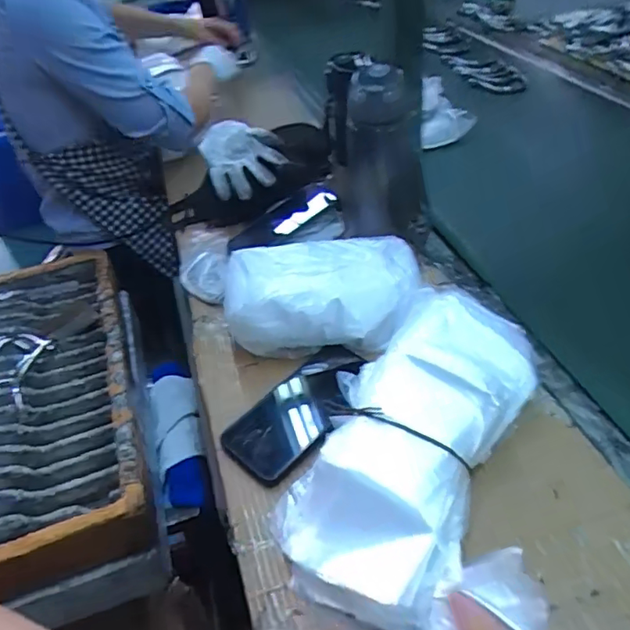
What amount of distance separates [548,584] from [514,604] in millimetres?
100

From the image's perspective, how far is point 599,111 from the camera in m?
1.095

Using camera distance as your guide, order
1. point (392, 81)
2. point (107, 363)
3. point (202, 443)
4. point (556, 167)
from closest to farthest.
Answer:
point (392, 81) → point (107, 363) → point (202, 443) → point (556, 167)

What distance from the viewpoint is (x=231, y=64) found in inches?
48.87

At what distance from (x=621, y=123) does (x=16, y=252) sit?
2348 mm

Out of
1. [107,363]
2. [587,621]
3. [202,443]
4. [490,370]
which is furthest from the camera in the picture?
[202,443]

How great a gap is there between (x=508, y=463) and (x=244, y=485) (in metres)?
0.236

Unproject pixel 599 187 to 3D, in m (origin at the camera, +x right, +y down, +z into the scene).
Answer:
(0.657, -0.294, 1.246)

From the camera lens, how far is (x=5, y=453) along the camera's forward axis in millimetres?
684

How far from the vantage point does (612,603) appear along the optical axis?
39.9 centimetres

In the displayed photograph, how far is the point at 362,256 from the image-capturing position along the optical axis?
61.7cm

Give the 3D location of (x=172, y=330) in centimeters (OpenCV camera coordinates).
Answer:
(-33.7, 3.5, 129.8)

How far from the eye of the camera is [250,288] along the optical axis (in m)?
0.577

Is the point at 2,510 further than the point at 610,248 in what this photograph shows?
No

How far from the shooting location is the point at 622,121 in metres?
1.096

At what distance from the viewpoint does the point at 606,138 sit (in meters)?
1.140

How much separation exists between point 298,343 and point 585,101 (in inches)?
34.67

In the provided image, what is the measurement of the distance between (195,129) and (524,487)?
2.701 ft

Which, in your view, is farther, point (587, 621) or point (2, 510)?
point (2, 510)

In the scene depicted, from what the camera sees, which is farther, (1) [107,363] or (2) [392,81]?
(1) [107,363]

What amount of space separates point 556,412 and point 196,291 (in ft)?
1.486

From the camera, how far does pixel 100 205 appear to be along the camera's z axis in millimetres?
1017

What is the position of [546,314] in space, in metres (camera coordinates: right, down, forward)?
(0.642, -0.002, 1.504)
